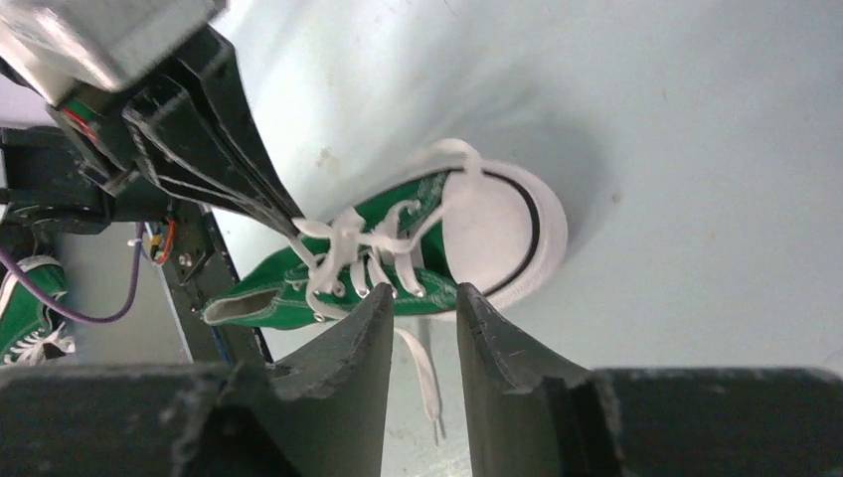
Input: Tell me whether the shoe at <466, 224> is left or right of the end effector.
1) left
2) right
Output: 2
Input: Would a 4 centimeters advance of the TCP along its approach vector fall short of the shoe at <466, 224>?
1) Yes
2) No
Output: 1
